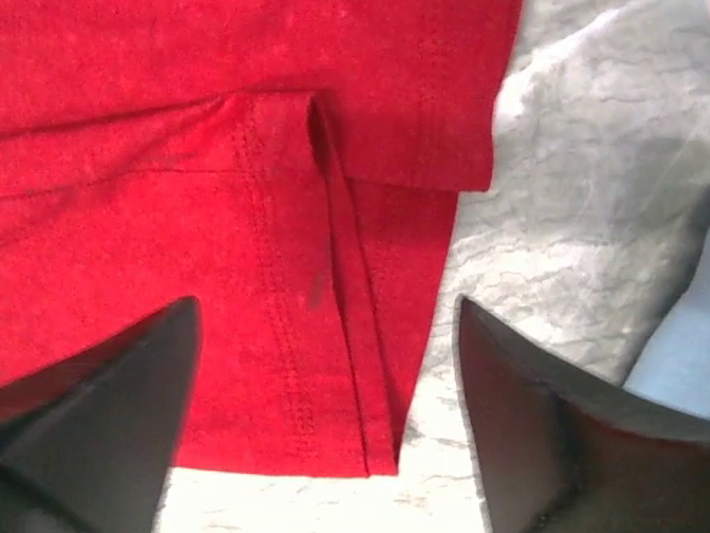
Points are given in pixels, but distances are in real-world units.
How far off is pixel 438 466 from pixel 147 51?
19.4 cm

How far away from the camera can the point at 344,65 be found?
16.8cm

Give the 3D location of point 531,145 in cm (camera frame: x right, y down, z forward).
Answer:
(5.7, -3.9, 18.0)

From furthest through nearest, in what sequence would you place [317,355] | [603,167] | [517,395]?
[317,355] > [603,167] > [517,395]

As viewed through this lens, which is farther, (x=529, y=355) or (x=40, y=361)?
(x=40, y=361)

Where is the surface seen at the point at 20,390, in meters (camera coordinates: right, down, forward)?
(-0.051, 0.019, 0.085)

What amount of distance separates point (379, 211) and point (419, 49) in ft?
0.173

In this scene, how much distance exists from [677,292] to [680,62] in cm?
8.1

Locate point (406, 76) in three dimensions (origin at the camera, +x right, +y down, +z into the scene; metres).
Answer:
(0.016, -0.058, 0.170)

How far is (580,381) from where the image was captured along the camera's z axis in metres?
0.091

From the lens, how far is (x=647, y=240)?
0.641 ft

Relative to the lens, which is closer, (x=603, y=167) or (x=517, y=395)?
(x=517, y=395)

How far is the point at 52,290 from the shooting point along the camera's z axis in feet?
0.654

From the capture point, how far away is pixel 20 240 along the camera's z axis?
190 mm

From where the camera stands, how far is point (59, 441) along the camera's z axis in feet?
0.258

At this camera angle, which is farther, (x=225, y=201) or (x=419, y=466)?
(x=419, y=466)

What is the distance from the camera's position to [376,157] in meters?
0.178

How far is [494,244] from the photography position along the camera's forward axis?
0.643 feet

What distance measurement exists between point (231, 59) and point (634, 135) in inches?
5.07

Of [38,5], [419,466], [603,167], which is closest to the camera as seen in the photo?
[38,5]

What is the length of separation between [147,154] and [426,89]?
9.0cm

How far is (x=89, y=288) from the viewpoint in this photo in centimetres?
19.9

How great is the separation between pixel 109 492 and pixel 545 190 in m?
0.153
